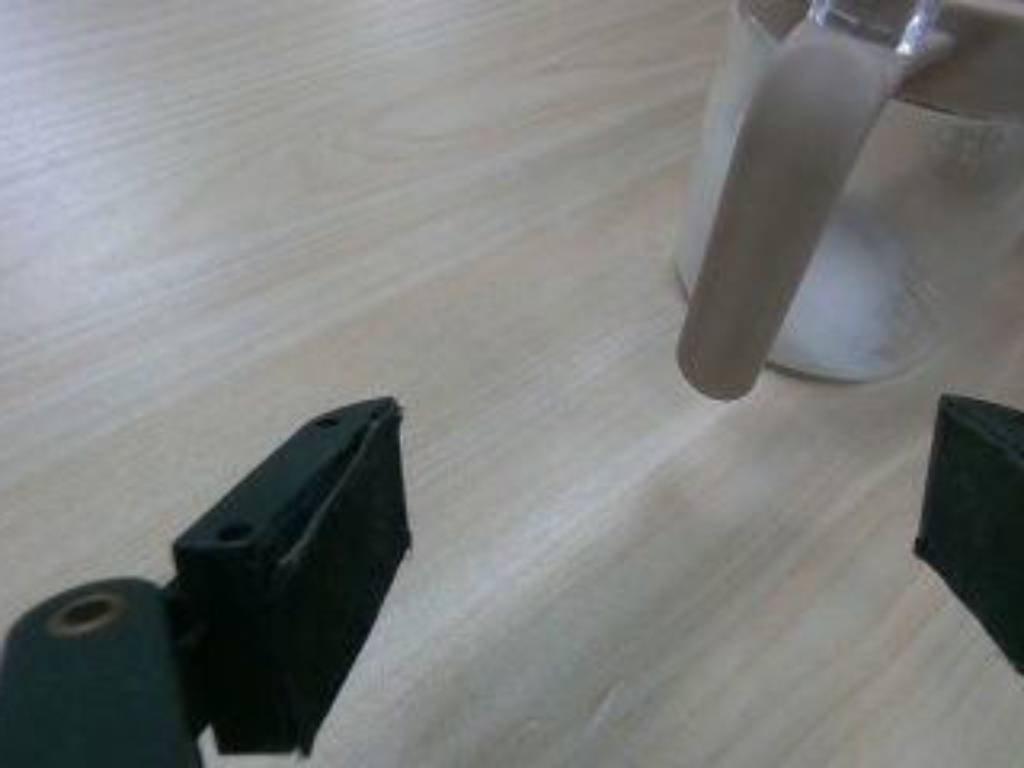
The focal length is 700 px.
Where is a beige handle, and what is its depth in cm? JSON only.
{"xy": [830, 81], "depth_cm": 9.9}
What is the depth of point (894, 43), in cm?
10.1
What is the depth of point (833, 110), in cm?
10.0
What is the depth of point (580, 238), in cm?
20.6
